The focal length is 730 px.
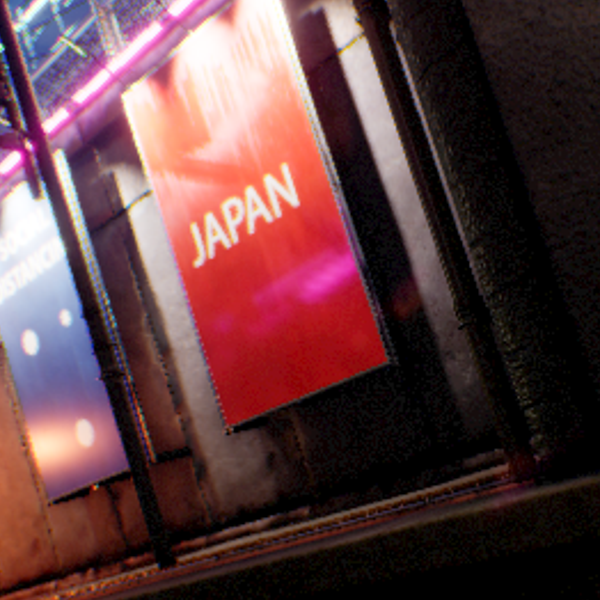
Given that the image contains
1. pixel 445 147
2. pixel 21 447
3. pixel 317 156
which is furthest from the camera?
pixel 21 447

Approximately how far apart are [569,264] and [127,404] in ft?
21.1

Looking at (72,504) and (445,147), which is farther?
(72,504)

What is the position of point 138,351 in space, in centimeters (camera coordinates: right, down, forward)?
(-220, 81, 1131)

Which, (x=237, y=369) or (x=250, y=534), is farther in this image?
(x=250, y=534)

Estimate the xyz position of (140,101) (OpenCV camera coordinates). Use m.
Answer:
(-1.80, -2.35, 9.87)

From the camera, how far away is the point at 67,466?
11440 mm

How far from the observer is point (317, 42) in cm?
877

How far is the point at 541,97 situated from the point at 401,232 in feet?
13.2

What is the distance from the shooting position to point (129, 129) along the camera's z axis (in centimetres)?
1111

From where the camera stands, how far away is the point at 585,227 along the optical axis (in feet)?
13.0

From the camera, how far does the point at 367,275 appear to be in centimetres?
763

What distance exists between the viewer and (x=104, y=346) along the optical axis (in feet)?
30.7

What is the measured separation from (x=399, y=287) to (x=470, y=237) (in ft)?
10.4

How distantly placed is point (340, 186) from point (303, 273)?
1030 mm

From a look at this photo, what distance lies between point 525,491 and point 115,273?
8296mm

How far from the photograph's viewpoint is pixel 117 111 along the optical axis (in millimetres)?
10968

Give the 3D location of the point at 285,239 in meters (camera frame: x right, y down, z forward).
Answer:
(-0.09, -0.63, 8.35)

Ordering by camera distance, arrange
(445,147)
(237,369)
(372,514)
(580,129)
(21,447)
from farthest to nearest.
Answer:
(21,447)
(237,369)
(372,514)
(445,147)
(580,129)

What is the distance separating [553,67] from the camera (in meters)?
4.09

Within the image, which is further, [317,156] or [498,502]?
[317,156]

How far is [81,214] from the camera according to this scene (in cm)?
1088

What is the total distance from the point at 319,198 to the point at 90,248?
4.07 metres
